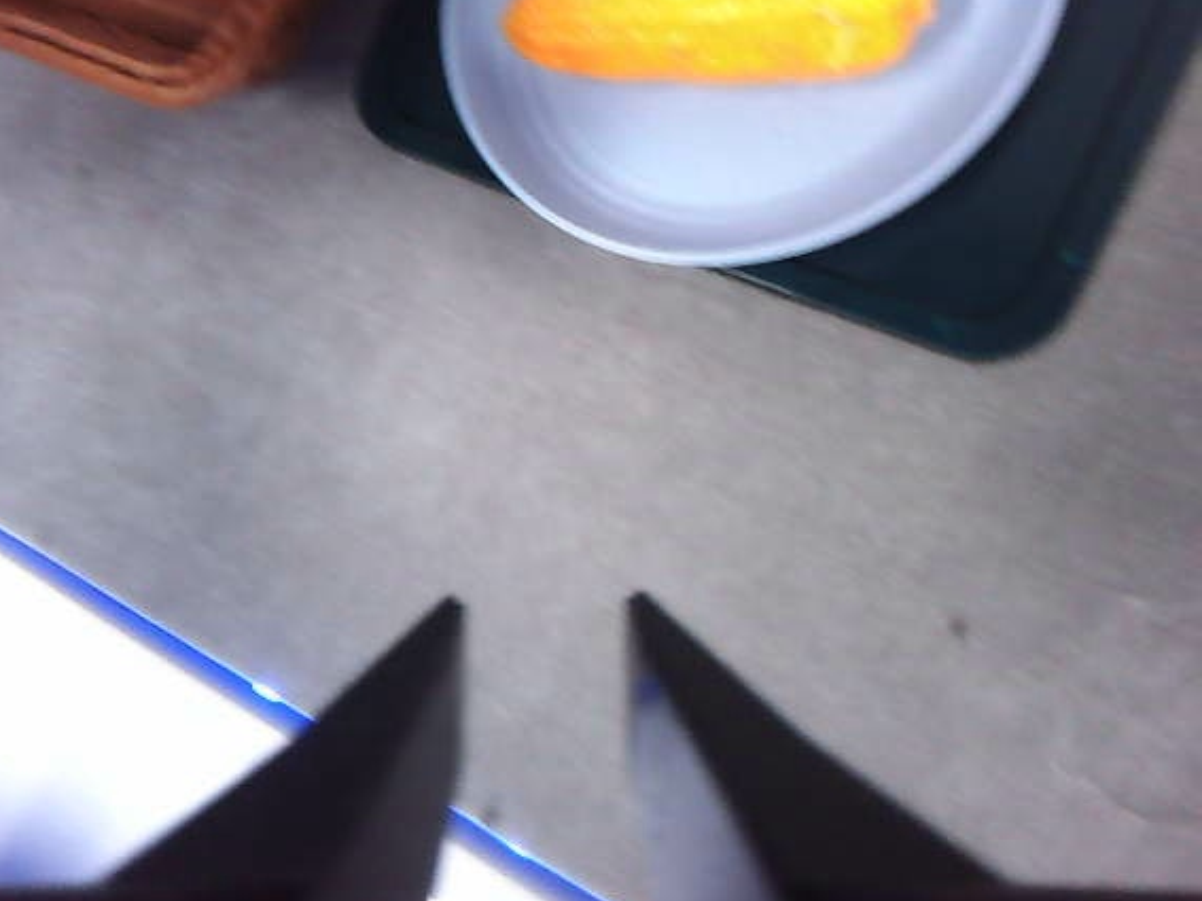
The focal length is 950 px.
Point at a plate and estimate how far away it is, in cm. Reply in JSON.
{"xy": [666, 174], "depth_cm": 33.2}
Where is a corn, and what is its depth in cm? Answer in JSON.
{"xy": [766, 5], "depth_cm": 28.4}
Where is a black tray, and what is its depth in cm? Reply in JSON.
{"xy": [974, 272], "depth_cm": 29.9}
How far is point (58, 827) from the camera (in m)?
0.370
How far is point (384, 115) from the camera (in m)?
0.370
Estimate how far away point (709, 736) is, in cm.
8.4
